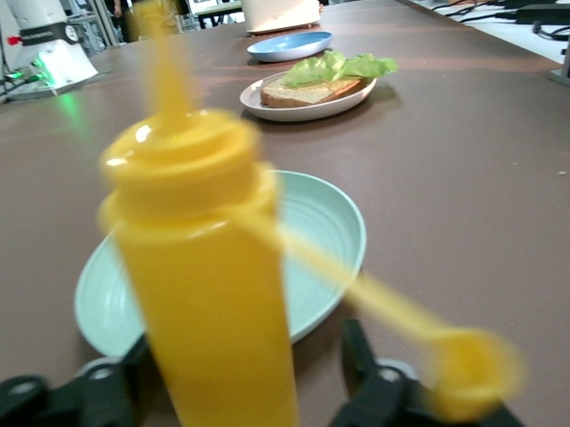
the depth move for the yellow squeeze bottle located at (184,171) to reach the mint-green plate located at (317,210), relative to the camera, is farther
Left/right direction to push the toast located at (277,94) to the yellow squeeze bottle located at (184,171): left.
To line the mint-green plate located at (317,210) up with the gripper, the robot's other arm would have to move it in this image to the left.
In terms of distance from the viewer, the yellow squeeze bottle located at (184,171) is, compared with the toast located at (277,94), closer.
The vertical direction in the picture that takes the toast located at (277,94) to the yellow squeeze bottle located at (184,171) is down.
